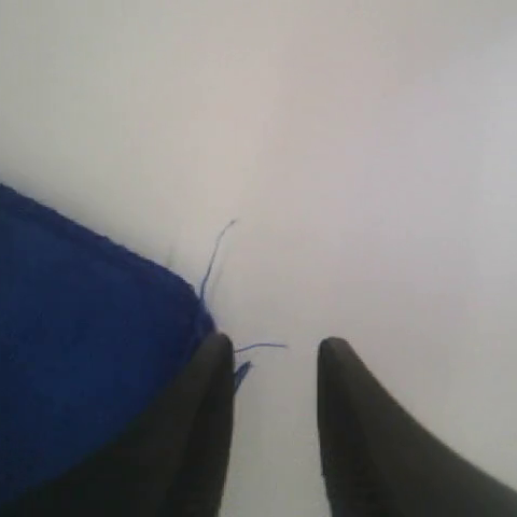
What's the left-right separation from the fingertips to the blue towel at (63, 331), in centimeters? 5.5 centimeters to the left.
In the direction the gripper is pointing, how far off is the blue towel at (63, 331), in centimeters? About 2.1 centimeters.
